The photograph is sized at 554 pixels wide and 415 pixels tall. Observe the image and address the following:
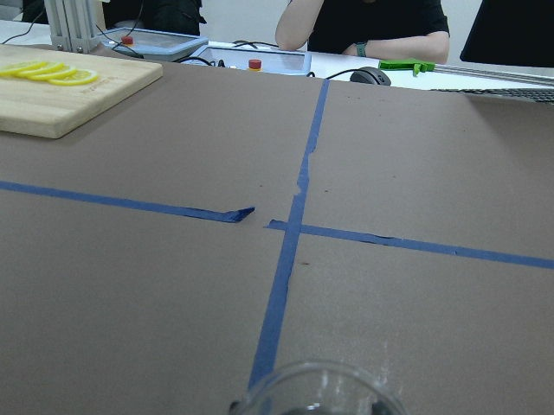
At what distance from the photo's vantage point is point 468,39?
2.036 feet

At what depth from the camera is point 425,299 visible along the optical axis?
0.239 meters

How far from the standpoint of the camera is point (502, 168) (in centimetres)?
40.1

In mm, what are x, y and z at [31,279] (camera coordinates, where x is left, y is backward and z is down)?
(142, -230, 42)

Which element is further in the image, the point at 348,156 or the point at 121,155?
the point at 348,156

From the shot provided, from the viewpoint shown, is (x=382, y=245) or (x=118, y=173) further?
(x=118, y=173)

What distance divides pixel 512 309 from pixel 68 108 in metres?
0.420

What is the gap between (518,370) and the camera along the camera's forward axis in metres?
0.201

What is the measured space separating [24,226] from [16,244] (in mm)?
20

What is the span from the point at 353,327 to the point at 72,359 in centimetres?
14.2

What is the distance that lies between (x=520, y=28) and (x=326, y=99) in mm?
340

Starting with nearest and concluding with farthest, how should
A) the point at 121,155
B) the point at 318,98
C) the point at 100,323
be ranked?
the point at 100,323 → the point at 121,155 → the point at 318,98

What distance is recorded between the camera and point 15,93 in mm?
429

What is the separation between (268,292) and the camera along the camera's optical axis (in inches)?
9.23

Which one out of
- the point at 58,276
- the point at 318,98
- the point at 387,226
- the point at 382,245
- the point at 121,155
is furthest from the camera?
the point at 318,98

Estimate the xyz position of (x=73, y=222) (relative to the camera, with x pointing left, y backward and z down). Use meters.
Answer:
(0.142, -0.278, 0.011)

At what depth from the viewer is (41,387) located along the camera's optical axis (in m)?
0.176

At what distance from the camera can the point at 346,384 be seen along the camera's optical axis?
0.185 meters

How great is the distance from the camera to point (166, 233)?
0.901 feet

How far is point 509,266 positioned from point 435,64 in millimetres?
1023

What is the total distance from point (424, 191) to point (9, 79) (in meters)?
0.477

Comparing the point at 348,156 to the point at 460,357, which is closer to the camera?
the point at 460,357

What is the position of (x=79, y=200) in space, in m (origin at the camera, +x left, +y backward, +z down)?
(0.150, -0.302, -0.005)
